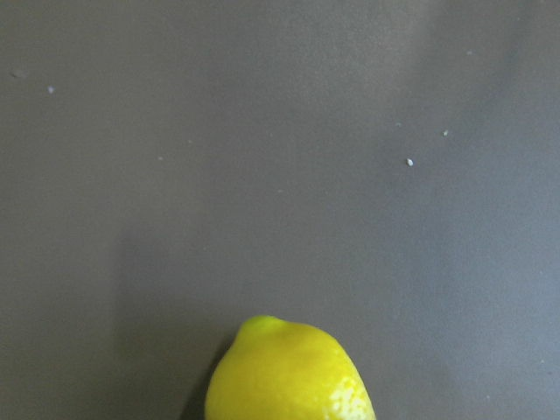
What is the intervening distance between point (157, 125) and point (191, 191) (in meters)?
0.033

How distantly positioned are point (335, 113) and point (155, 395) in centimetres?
15.3

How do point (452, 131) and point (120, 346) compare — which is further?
point (452, 131)

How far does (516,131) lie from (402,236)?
8.1cm

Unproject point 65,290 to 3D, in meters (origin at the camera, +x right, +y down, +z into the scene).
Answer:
(-0.094, 0.036, 0.175)

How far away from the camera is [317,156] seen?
0.191 metres

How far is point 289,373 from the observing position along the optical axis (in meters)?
0.134

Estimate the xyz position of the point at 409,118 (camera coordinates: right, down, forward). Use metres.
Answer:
(0.063, -0.044, 0.197)

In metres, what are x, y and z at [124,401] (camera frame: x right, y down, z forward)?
(-0.069, 0.084, 0.177)

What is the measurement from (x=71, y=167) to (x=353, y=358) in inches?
6.07

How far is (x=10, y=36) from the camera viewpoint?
17.4 centimetres

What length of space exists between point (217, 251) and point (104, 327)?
59mm

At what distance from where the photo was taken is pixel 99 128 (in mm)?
178

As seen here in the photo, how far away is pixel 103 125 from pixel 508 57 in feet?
0.654

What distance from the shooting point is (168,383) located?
0.180 m

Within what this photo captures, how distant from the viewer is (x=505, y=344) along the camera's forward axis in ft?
0.659

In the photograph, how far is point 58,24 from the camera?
0.581 feet

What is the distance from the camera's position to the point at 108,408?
17.6cm

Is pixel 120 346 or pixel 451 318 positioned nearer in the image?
pixel 120 346

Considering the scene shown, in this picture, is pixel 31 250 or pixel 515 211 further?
pixel 515 211

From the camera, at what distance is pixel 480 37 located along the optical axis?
0.203 metres
